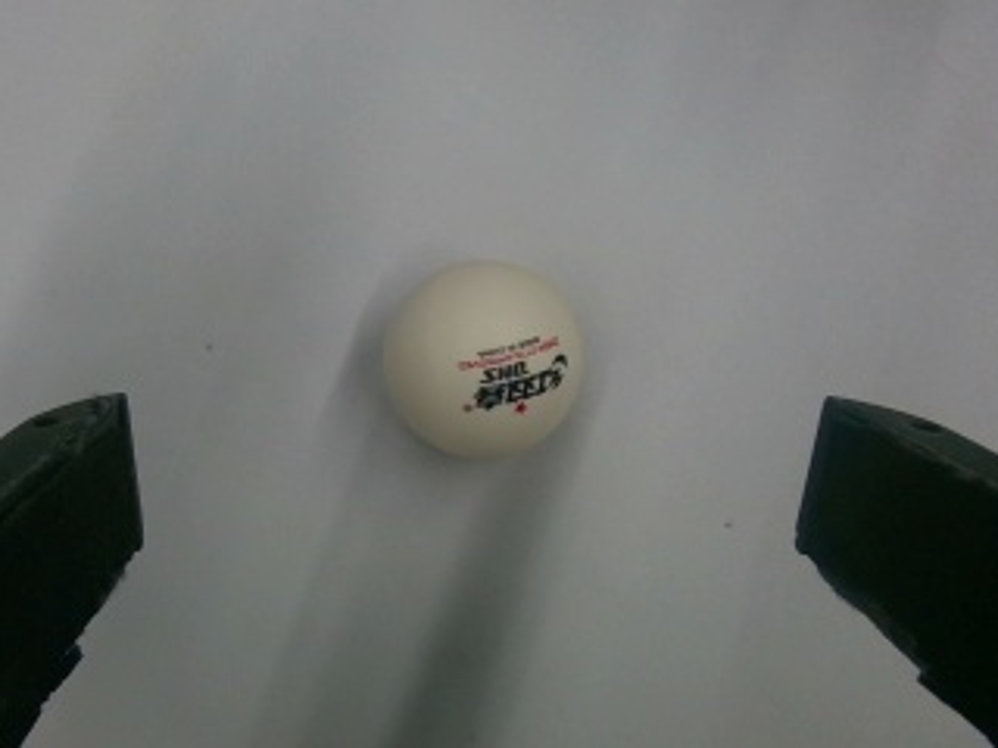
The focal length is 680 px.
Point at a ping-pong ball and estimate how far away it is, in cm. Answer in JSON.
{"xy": [484, 366], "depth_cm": 12.2}
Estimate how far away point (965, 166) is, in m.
0.171
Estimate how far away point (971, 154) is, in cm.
17.2
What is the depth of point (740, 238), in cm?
16.9
